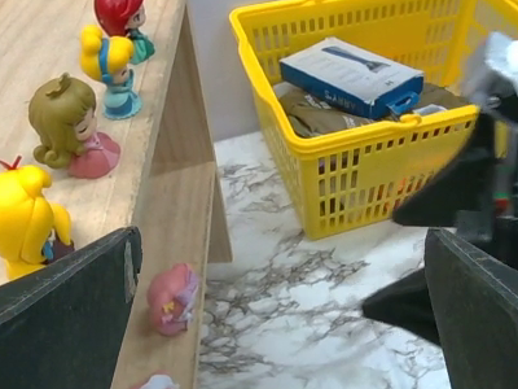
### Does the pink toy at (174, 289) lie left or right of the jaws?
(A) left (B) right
(A) left

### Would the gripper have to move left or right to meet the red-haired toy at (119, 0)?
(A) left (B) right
(A) left

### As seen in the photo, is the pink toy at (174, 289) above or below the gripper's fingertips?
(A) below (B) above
(A) below

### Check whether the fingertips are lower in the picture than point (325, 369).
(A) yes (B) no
(B) no

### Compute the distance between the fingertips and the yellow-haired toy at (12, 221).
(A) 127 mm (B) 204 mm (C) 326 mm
(A) 127 mm

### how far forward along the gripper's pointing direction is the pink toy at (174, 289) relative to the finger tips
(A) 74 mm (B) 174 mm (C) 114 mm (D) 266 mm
(C) 114 mm

